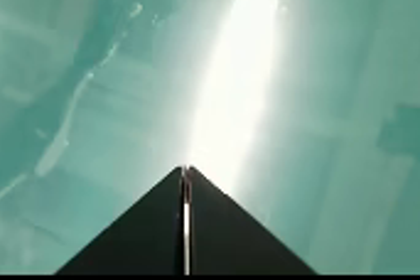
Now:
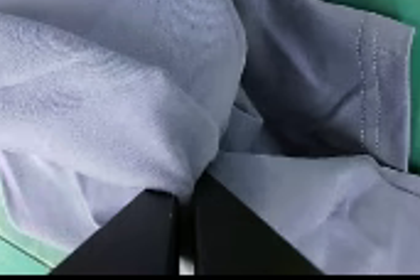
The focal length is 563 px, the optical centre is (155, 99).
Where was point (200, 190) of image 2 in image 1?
on the gripper
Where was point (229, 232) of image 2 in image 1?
on the gripper
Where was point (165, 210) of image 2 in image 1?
on the gripper
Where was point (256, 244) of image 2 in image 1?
on the gripper
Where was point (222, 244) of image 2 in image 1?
on the gripper
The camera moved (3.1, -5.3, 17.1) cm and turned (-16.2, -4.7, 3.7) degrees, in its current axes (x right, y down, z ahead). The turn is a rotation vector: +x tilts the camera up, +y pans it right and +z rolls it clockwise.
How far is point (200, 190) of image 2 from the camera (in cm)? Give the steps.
Match in image 1: it moves with the camera, so can't triangulate
Estimated depth ≈ 14.6 cm
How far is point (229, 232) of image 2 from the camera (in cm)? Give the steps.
Match in image 1: it moves with the camera, so can't triangulate
Estimated depth ≈ 12.0 cm
